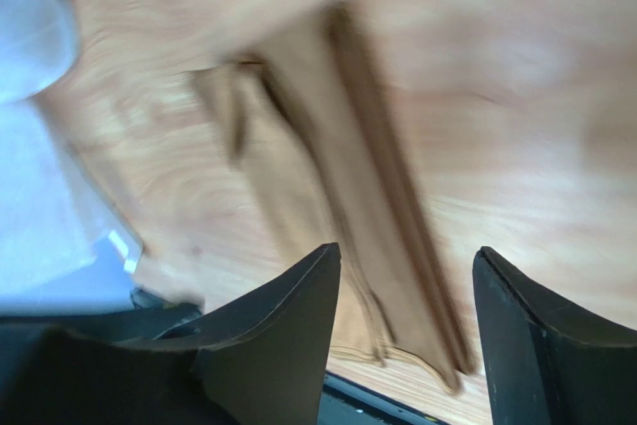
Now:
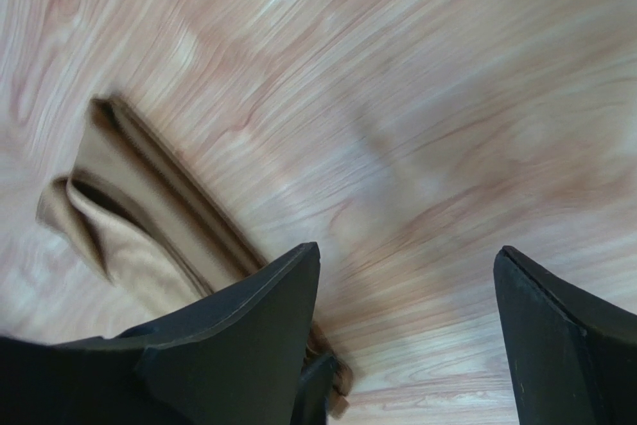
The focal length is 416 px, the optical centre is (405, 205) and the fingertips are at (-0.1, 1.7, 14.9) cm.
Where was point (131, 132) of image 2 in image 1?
[350, 52]
